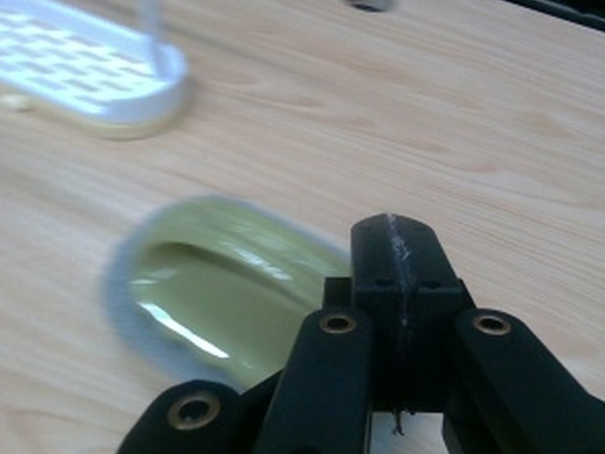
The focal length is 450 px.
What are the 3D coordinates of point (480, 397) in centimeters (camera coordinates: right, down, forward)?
(2.5, 2.4, 6.0)

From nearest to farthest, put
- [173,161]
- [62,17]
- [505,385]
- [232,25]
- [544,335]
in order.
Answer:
1. [505,385]
2. [544,335]
3. [173,161]
4. [62,17]
5. [232,25]

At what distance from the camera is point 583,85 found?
337mm

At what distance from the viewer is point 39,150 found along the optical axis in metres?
0.249

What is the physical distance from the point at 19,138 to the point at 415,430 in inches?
9.74

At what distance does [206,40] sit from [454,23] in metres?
0.212

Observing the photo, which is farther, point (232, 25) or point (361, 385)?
point (232, 25)

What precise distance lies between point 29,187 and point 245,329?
0.441ft

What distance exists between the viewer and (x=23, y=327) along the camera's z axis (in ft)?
0.615

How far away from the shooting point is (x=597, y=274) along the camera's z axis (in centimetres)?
22.2

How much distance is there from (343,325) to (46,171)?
219 millimetres

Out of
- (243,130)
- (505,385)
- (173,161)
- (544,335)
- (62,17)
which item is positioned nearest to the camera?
(505,385)

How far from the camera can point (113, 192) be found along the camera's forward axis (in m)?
0.234

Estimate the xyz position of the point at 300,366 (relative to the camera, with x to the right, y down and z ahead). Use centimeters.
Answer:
(0.0, 2.0, 6.4)

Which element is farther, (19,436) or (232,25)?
(232,25)

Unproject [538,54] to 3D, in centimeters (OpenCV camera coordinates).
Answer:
(20.0, -14.6, 36.0)

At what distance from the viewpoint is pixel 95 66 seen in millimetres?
278

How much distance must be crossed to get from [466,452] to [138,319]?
0.510ft

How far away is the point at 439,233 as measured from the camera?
0.760ft

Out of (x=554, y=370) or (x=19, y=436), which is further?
(x=19, y=436)

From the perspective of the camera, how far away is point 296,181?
248 mm

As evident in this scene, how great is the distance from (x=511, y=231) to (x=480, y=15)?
10.08 inches

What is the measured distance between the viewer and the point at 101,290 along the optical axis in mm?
200
